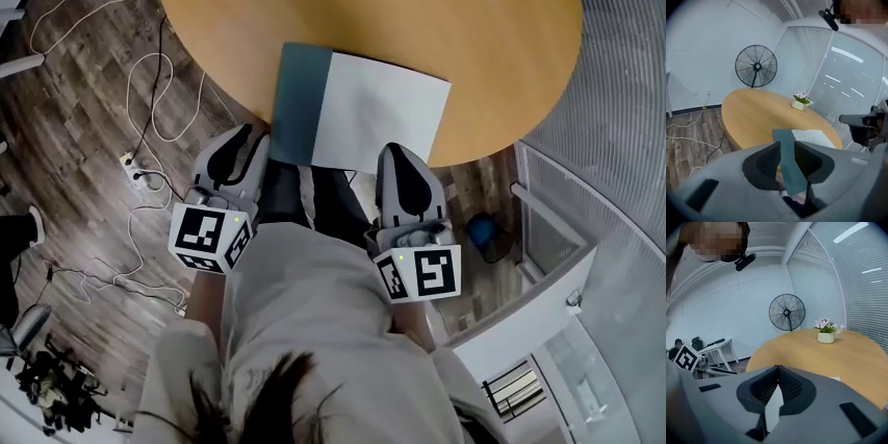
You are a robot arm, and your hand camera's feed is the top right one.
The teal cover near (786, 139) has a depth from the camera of 0.21 m.
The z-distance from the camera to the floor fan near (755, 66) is 1.06 m.
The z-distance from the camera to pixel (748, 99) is 0.42 m.
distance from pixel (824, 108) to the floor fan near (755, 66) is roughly 1.40 m
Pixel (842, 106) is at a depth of 0.69 m.
